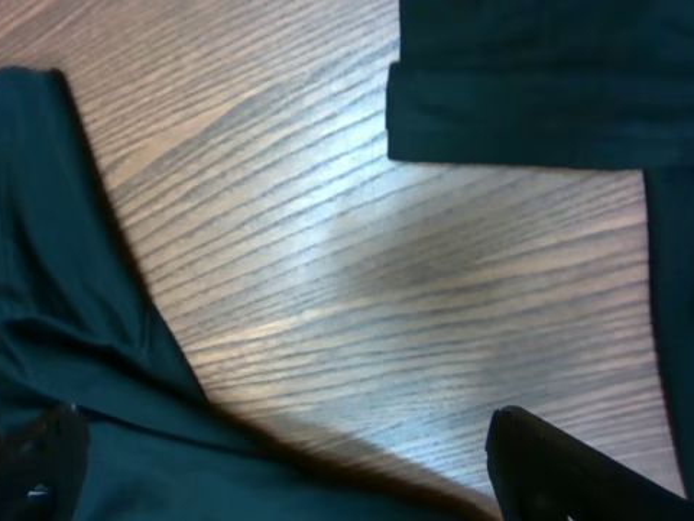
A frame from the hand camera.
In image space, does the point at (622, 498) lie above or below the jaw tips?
below

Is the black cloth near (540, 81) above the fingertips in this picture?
yes

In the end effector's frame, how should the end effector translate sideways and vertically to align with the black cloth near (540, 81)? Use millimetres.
111 to the right / 57 up

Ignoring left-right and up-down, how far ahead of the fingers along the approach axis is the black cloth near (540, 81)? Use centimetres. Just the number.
14.9

